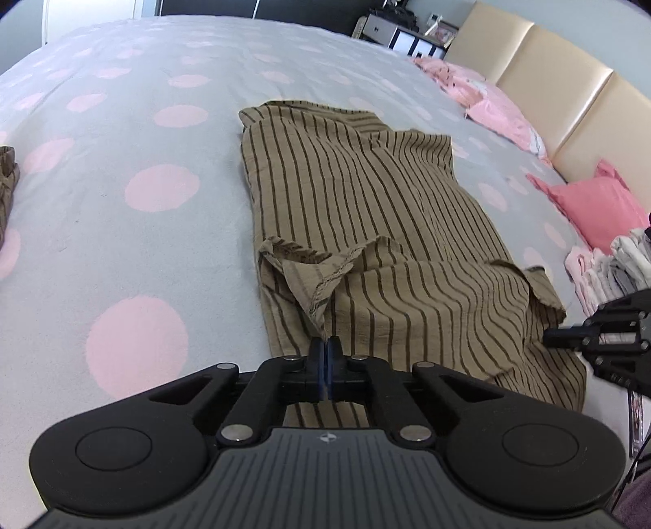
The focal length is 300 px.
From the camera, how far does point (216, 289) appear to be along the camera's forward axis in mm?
202

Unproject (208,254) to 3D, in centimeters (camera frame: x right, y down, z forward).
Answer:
(-8.9, -1.0, 21.7)

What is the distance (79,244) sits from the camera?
179 millimetres

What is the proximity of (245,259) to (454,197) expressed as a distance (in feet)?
0.838

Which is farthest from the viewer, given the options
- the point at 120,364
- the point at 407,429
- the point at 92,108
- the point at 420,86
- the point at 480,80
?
the point at 480,80

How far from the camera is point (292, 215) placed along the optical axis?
0.792 ft

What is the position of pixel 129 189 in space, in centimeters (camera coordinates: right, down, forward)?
(-17.9, -7.0, 22.6)

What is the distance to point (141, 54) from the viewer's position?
434 millimetres

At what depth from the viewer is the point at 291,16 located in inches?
62.91

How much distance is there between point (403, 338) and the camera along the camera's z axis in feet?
0.613

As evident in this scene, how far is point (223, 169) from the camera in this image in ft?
0.913

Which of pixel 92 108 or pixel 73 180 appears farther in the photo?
pixel 92 108

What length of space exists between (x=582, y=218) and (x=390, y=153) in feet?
1.938

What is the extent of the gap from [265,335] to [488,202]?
16.20 inches

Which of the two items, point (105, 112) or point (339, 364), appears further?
point (105, 112)

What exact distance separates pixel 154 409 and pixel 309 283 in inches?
4.98

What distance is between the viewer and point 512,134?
0.791 meters

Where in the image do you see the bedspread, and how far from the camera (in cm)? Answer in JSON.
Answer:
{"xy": [122, 122], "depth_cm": 28.0}

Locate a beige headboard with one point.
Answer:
(570, 102)
